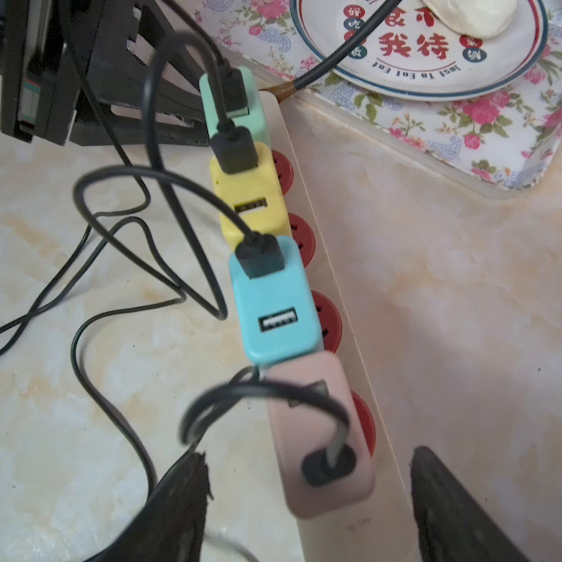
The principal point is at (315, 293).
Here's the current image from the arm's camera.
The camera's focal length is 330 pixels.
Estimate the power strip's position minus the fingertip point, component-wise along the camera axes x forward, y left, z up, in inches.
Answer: [1.3, -0.7, -1.7]
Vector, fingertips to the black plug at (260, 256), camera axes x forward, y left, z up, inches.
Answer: [0.4, 0.6, 2.3]
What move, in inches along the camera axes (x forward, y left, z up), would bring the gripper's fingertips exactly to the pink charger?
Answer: [-0.1, 0.1, 0.5]
